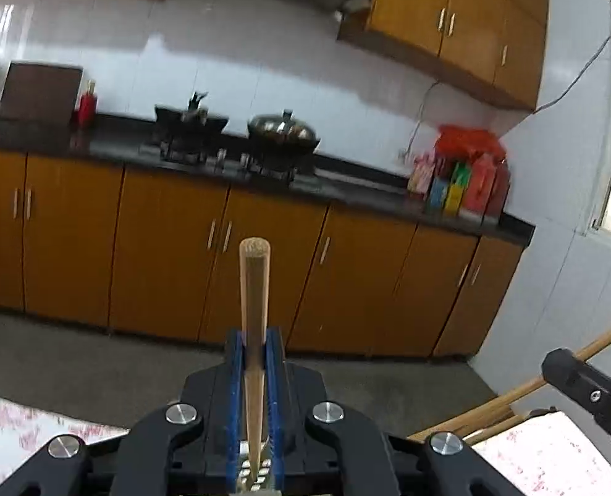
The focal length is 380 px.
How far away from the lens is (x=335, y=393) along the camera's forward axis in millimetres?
1515

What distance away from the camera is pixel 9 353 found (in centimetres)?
106.5

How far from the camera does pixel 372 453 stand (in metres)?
0.066

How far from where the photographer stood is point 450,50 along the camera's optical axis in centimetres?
152.7

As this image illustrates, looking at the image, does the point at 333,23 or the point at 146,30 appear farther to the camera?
the point at 333,23

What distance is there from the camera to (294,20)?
1.644 meters

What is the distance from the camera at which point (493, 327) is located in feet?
6.301

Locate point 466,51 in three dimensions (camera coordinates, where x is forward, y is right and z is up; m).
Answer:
(1.550, 0.808, 0.929)

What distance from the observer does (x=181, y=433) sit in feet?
0.228

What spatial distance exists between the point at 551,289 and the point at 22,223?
2.330 m

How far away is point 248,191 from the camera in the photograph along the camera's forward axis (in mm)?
1321

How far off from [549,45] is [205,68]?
1.919 m

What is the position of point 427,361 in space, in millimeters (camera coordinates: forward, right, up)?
(1966, 685, -615)

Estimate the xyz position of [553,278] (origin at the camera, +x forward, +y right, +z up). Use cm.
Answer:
(159.9, 123.9, -15.3)

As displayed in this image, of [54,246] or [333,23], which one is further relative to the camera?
[333,23]

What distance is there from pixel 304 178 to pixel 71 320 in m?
1.138

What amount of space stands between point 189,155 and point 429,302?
1245mm

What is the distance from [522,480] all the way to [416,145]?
187.1cm

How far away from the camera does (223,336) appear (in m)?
1.516

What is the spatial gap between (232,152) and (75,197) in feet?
2.159

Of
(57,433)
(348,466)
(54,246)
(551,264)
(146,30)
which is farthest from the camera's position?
(551,264)

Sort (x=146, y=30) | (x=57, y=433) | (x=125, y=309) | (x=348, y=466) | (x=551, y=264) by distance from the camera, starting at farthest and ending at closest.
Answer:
1. (x=551, y=264)
2. (x=146, y=30)
3. (x=125, y=309)
4. (x=57, y=433)
5. (x=348, y=466)

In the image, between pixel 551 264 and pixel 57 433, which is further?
pixel 551 264
